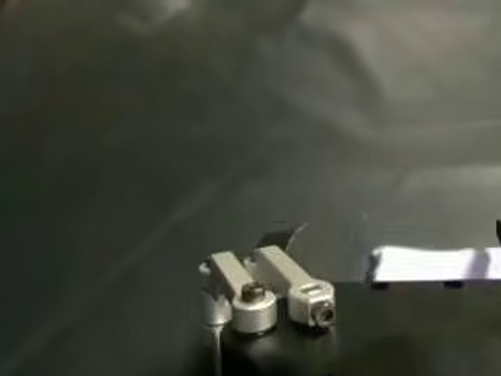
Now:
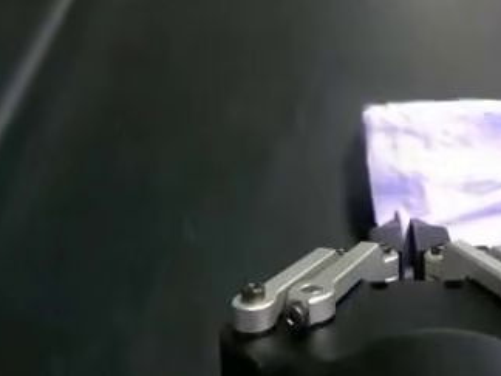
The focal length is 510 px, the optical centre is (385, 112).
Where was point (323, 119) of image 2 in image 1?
out of view
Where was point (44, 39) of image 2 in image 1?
out of view
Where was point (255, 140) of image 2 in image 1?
out of view
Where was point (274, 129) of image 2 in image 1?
out of view
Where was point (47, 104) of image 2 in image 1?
out of view
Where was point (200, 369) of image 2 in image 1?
out of view
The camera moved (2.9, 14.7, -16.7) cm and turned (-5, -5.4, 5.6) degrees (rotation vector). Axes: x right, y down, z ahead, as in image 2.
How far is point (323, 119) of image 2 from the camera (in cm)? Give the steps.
In image 1: out of view, so can't triangulate
Depth ≈ 31.0 cm
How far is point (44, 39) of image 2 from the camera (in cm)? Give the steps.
In image 1: out of view, so can't triangulate
Depth ≈ 37.7 cm
